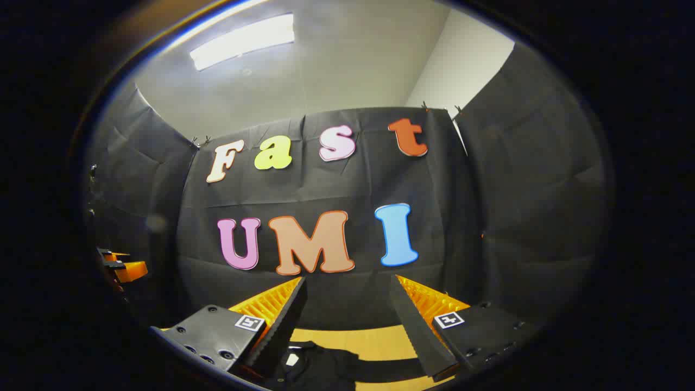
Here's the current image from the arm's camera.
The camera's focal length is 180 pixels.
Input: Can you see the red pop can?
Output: Nope
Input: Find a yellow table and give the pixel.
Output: (374, 342)
